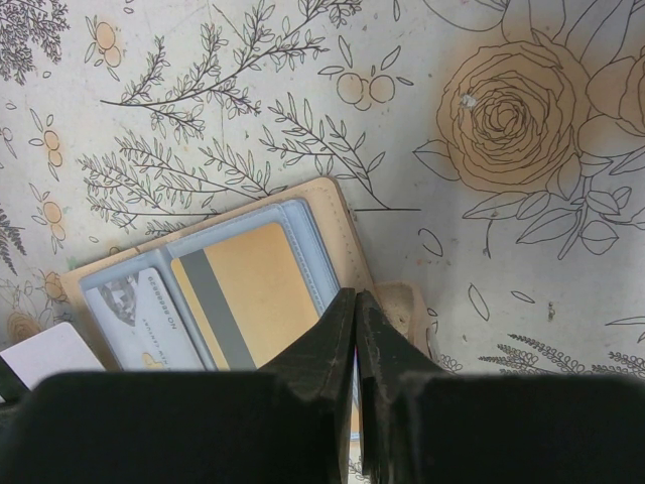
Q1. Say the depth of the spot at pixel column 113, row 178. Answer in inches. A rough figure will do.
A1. 8in.

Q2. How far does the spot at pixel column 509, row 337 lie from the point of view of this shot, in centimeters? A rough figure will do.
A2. 13cm.

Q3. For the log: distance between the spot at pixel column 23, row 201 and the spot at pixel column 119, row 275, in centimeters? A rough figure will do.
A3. 8cm.

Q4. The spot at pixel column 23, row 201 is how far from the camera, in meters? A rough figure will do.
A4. 0.23m.

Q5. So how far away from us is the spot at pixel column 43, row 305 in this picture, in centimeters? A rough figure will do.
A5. 25cm.

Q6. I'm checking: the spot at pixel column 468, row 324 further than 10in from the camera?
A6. No.

